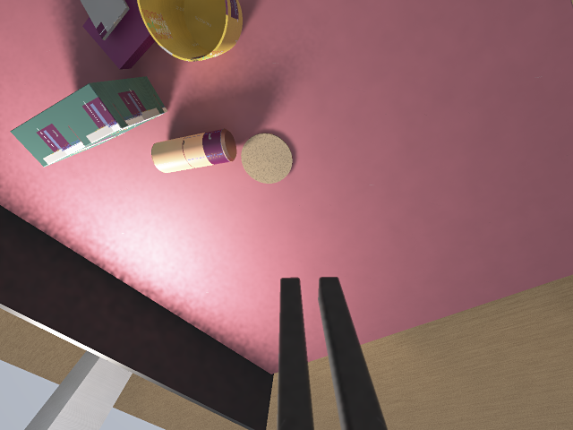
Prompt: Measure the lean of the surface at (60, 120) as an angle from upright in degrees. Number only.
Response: 90

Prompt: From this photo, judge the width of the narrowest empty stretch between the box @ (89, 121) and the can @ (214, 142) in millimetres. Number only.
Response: 35

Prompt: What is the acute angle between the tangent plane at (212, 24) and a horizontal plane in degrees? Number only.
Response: 0

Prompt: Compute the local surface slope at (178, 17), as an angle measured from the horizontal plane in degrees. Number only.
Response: 83

